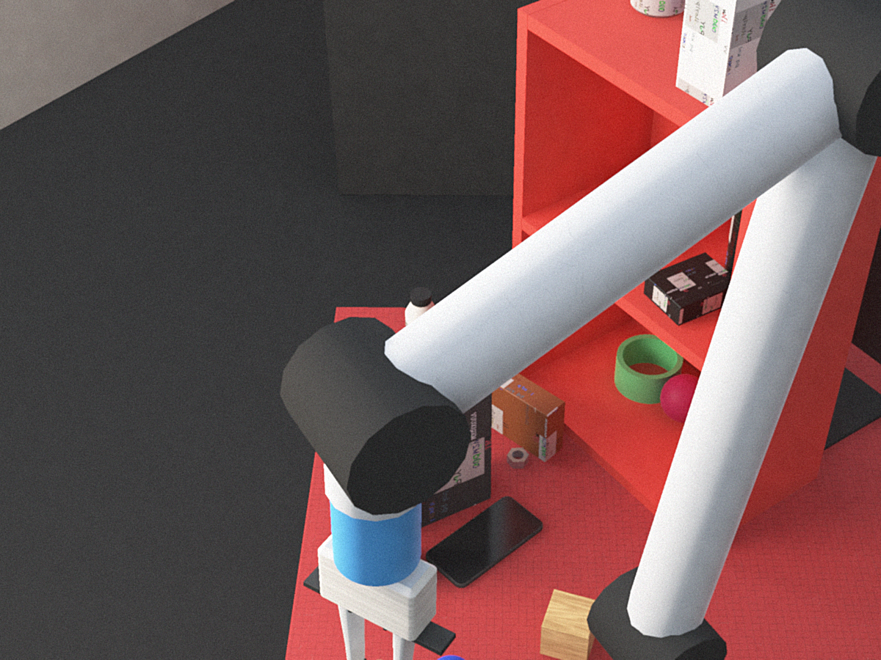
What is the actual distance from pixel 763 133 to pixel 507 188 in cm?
265.1

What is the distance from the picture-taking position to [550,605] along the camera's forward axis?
1.56m

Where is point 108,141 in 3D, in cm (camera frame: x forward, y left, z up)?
(382.7, 95.5, 54.1)

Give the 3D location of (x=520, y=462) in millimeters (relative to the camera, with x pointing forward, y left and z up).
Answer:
(1785, -107, -178)

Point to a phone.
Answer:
(484, 541)

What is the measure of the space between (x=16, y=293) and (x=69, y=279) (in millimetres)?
133

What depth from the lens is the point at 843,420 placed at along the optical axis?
1.84 metres

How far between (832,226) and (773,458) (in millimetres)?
691

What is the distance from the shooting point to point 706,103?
1363mm

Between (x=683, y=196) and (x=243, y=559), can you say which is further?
(x=243, y=559)

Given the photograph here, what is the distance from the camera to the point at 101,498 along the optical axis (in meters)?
2.82

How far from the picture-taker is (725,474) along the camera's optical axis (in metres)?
1.17

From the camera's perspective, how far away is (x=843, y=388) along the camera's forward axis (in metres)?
1.88

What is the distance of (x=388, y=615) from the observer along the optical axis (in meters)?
1.04

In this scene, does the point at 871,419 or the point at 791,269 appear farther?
the point at 871,419

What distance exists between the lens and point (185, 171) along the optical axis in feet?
12.16

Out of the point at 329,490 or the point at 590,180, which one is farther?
the point at 590,180

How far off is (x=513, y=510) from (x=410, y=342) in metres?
0.84
